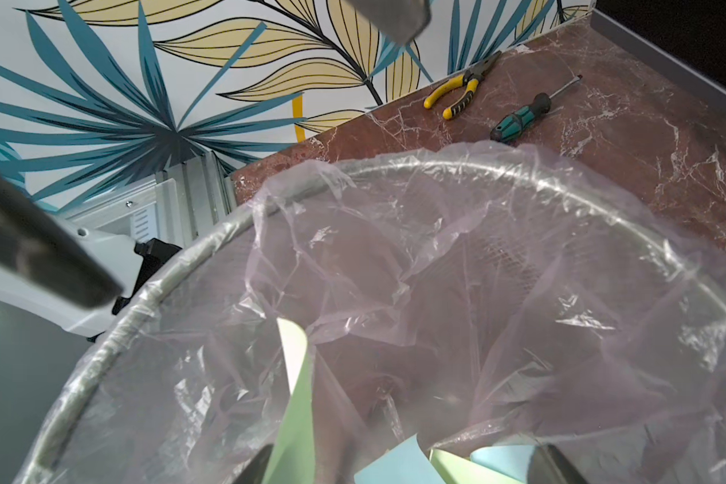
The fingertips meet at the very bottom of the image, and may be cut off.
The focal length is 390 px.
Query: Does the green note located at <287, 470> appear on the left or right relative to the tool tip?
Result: Left
